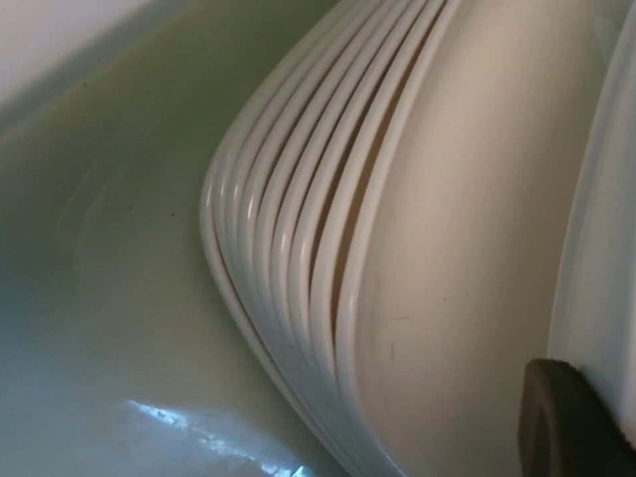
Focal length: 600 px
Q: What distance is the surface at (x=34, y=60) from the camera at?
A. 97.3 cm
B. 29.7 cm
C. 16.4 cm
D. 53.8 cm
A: C
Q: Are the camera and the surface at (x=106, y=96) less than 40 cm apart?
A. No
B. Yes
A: B
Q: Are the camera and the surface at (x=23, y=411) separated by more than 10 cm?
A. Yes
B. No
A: A
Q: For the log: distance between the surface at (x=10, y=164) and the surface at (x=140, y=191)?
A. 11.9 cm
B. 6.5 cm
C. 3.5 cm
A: C
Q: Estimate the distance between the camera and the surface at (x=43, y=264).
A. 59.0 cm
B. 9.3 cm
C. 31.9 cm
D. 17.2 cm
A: D
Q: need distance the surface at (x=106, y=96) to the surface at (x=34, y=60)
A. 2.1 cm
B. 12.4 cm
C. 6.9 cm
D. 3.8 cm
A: A
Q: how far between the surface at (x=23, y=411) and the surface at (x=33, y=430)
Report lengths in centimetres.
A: 0.6 cm.
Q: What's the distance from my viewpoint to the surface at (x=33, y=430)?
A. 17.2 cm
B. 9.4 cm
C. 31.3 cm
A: A
